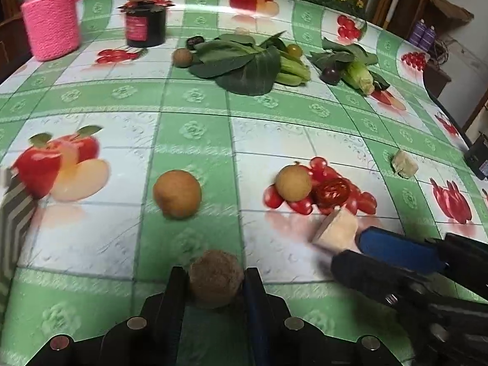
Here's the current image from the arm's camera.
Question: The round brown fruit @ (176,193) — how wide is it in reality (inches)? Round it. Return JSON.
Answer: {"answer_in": 1}

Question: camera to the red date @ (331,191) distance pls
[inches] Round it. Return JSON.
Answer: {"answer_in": 6}

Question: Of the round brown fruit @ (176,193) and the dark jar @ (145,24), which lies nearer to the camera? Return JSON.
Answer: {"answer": "round brown fruit"}

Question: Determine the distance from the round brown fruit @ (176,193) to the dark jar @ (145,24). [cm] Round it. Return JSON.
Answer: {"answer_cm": 27}

